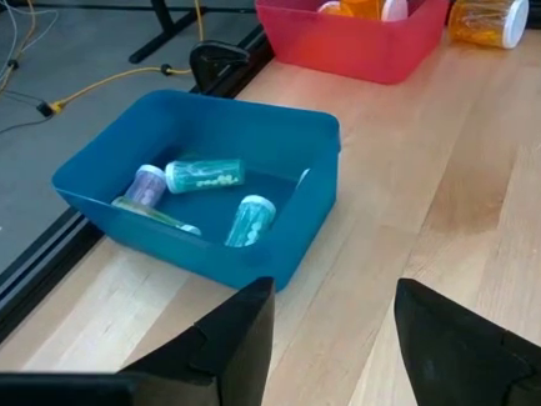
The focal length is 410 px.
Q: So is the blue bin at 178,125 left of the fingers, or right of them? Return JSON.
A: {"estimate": "left"}
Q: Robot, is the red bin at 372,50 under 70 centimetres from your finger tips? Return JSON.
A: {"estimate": true}
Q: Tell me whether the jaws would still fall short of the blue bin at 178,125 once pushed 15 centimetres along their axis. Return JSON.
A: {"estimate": true}
